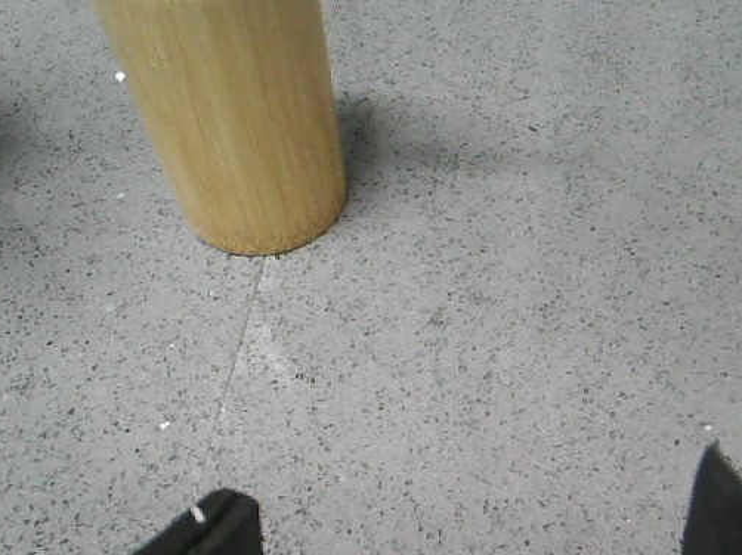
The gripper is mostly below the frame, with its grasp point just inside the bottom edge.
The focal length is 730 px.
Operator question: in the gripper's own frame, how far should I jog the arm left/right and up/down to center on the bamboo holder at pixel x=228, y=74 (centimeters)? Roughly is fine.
9 cm to the left, 7 cm up.
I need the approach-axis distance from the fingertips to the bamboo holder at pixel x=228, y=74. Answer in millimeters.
Around 179 mm.
